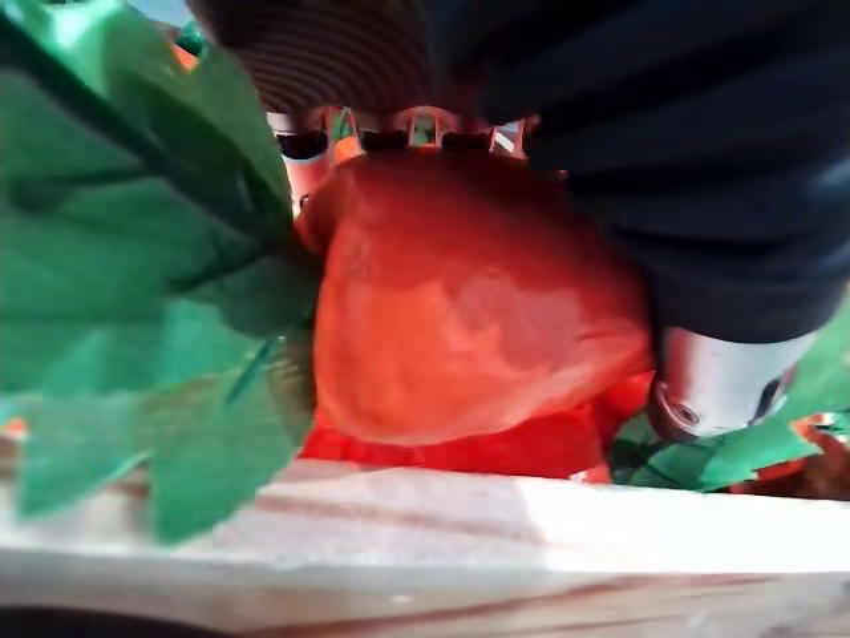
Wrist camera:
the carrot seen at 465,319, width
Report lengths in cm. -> approximately 6.1 cm
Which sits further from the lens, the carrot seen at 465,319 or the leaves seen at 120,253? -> the carrot
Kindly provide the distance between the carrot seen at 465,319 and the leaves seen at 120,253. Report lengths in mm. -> approximately 52 mm
